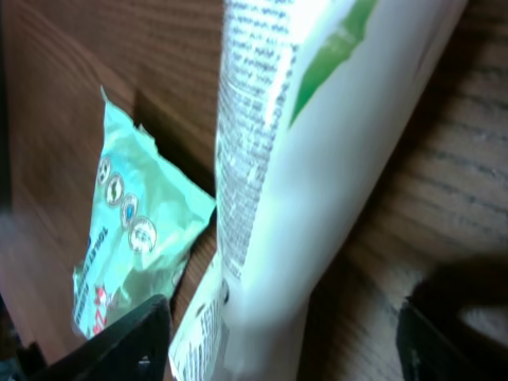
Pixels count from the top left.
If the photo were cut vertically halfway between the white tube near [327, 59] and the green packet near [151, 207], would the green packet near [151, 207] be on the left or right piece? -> left
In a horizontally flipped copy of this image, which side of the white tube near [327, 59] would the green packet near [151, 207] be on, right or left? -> right
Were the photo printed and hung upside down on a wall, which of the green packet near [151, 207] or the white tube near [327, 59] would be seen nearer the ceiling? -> the green packet
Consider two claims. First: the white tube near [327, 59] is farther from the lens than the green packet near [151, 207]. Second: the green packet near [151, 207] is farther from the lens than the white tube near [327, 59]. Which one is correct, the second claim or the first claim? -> the second claim
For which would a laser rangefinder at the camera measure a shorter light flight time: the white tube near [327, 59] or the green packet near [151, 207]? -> the white tube
